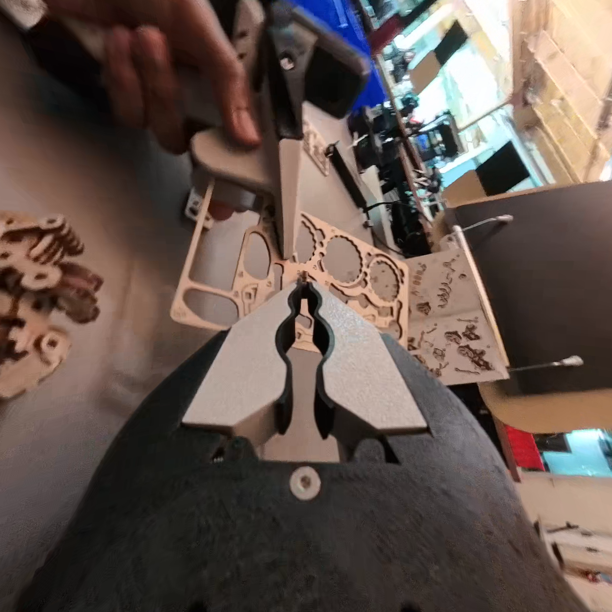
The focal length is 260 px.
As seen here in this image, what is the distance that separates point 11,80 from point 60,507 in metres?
0.203

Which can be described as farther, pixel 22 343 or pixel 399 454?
pixel 22 343

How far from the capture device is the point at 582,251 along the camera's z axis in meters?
0.350

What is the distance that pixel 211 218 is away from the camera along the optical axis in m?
0.206

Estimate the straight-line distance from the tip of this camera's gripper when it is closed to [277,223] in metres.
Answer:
0.040

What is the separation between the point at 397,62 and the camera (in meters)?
4.142

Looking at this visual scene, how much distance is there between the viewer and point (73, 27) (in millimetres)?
123

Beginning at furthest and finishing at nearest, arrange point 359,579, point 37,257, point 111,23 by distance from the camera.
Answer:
point 111,23 > point 37,257 > point 359,579

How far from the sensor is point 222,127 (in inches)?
5.54

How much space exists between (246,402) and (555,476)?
21.084ft

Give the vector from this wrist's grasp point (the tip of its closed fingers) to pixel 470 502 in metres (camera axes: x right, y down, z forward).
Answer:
(0.032, 0.053, -0.102)

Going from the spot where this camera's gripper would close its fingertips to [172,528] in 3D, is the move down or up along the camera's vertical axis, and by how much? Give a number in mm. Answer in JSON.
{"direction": "down", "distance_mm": 53}

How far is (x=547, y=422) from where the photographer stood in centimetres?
30.0

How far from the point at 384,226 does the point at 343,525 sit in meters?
0.727

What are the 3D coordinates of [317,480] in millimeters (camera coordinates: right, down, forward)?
(2, 35, 51)

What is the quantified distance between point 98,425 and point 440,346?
0.344 m

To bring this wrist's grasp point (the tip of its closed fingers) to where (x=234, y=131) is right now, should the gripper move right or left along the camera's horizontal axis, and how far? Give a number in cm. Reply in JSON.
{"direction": "left", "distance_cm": 3.8}

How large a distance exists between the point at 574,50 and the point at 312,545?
729.3 cm

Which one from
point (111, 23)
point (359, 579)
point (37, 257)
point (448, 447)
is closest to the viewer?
point (359, 579)

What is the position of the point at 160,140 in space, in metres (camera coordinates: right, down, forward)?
(-0.088, -0.099, 0.154)

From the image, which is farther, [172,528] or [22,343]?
[22,343]

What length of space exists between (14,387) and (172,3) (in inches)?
6.91

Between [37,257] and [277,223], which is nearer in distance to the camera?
[37,257]

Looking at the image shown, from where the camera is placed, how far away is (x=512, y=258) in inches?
14.35

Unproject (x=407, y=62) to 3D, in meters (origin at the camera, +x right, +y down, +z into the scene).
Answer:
(1.715, -4.124, 4.352)

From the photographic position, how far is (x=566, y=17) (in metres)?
4.086

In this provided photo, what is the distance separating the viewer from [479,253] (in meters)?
0.377
